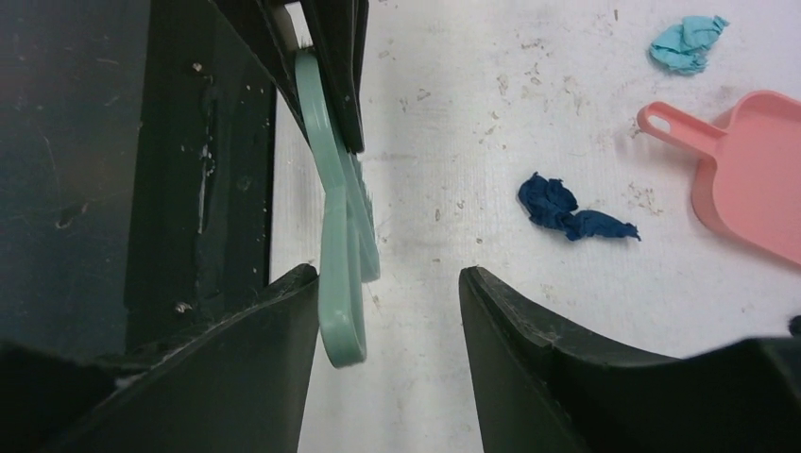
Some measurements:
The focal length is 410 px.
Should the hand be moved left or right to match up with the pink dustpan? right
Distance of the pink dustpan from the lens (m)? 0.373
